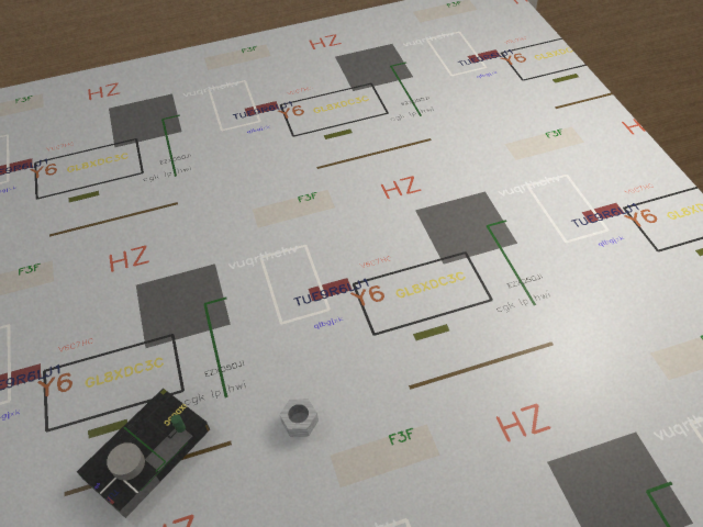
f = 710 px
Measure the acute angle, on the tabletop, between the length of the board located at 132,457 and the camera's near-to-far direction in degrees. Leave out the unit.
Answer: 41
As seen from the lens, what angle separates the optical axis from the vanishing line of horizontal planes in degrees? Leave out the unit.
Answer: 51
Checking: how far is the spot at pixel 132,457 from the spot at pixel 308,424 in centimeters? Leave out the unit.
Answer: 13
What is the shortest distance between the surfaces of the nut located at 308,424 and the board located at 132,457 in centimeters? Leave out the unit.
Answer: 6
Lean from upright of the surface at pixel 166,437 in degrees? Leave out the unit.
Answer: 90
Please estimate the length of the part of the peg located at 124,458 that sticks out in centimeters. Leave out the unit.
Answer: 1
